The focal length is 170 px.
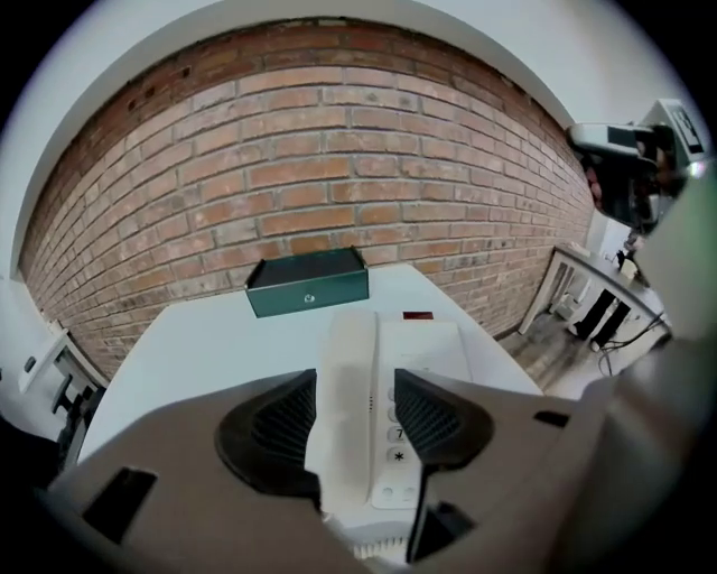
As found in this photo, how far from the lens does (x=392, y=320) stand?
0.21 meters

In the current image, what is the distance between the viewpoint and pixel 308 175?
13.45 inches

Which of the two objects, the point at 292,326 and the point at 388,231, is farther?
the point at 388,231

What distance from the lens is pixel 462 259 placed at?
1.876 ft

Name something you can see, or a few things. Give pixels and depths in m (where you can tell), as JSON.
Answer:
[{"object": "handset", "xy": [346, 392], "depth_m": 0.152}, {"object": "dark green box", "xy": [308, 283], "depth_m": 0.323}, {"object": "keypad", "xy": [398, 437], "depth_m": 0.123}, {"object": "small desk", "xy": [607, 274]}]

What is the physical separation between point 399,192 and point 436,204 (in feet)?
0.42

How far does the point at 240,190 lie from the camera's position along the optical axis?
315mm

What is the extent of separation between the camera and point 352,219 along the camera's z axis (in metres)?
0.42

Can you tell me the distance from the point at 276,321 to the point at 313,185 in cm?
31.8

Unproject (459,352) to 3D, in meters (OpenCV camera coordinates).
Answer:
(0.114, 0.074, 0.168)

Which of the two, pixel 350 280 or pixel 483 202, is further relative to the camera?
pixel 483 202

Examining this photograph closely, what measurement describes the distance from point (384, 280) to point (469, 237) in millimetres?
380

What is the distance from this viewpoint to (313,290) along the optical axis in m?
0.33

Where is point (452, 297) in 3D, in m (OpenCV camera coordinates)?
(0.393, 0.045, 0.659)

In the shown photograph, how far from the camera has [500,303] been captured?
80.3 centimetres

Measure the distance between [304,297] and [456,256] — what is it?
20.94 inches

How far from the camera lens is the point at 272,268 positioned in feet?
1.24

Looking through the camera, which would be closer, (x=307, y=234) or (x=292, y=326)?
(x=292, y=326)
